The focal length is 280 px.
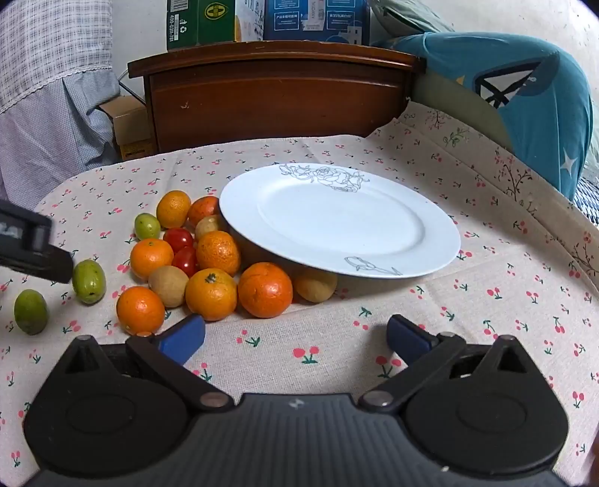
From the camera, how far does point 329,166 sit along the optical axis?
31.0cm

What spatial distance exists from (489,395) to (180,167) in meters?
0.385

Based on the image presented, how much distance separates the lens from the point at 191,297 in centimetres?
15.0

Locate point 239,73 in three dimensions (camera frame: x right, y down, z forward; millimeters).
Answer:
(-90, -282, 370)

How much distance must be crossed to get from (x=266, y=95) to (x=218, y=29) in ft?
0.463

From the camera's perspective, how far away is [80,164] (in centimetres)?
45.7

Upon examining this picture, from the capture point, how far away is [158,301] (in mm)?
143

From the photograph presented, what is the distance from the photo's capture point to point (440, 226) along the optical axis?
0.719ft

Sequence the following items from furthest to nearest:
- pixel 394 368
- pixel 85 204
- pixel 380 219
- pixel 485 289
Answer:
pixel 85 204 > pixel 380 219 > pixel 485 289 > pixel 394 368

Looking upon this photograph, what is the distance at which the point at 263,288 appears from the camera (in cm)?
15.3

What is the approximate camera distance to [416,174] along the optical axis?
0.348 meters

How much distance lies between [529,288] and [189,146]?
1.695ft

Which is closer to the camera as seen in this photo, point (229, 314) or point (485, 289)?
point (229, 314)

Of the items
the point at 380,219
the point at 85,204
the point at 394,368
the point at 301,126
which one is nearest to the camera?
the point at 394,368

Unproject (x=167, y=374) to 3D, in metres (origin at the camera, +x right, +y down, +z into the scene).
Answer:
(-0.034, 0.033, 0.064)

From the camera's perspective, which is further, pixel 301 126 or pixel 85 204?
pixel 301 126

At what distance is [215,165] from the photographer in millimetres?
341

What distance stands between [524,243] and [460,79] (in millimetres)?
238

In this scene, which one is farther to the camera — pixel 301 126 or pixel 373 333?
pixel 301 126

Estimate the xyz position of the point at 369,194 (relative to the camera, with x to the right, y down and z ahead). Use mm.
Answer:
(76, -59, 277)

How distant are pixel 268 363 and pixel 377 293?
0.084 metres

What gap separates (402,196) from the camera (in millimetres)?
268

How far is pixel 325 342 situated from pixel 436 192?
0.259 m
